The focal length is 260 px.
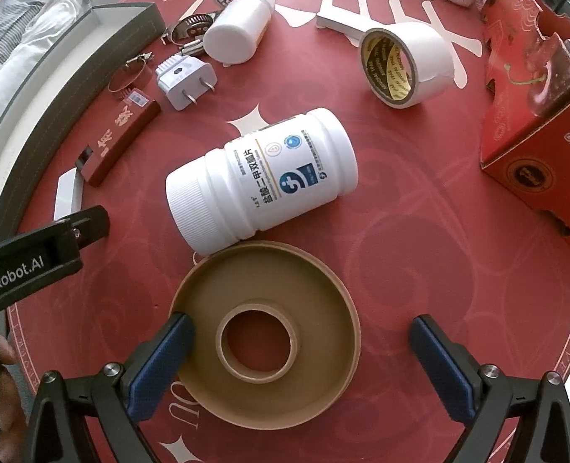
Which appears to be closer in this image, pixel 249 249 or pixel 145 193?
pixel 249 249

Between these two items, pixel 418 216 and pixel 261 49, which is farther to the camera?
pixel 261 49

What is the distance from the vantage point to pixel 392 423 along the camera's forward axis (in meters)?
0.10

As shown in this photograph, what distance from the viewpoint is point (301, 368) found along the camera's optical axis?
4.01 inches

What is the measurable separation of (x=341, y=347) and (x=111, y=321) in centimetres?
12.5

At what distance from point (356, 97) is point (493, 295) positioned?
0.14 metres

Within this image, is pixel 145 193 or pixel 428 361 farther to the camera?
pixel 145 193

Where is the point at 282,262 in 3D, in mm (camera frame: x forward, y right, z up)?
(108, -1, -13)

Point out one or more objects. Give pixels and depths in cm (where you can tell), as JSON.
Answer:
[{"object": "tape roll", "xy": [407, 64]}, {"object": "red carton", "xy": [549, 122]}, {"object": "tan spool", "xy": [265, 340], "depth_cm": 10.9}]

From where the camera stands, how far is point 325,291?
0.345 ft

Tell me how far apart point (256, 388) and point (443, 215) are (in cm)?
12.4

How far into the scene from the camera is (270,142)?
0.280ft

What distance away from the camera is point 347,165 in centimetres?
9.1

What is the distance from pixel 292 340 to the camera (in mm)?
102

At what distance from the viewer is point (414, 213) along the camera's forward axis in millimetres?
115

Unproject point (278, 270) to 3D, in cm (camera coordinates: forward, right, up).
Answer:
(10.9, -0.3, -1.6)

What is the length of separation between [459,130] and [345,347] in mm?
141

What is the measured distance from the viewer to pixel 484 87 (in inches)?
5.10
